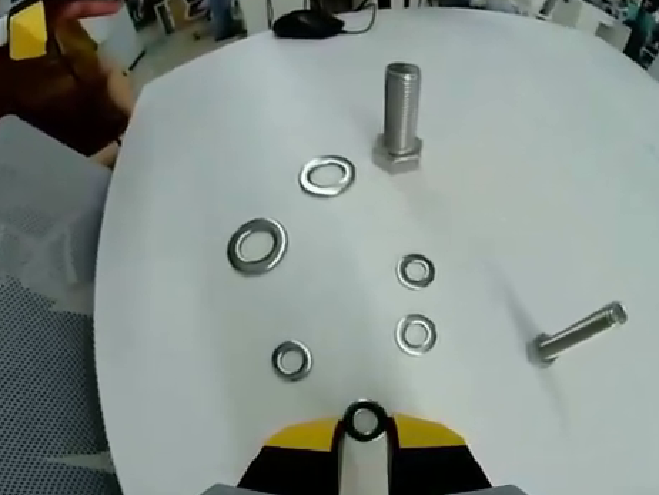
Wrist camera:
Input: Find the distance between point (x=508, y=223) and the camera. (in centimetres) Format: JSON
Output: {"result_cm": 15.6}
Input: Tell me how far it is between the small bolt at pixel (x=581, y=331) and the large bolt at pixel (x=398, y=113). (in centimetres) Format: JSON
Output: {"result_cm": 14.0}
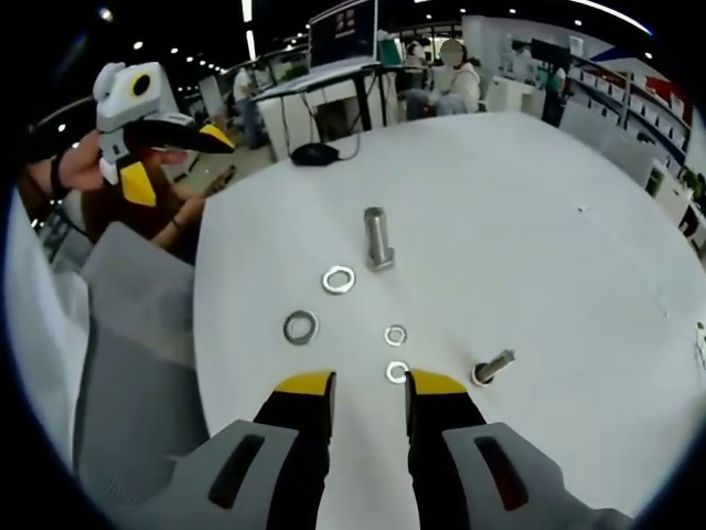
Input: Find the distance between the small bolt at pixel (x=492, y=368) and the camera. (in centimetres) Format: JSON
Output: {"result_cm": 13.0}
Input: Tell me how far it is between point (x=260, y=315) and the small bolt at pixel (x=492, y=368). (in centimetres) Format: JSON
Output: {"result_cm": 21.8}
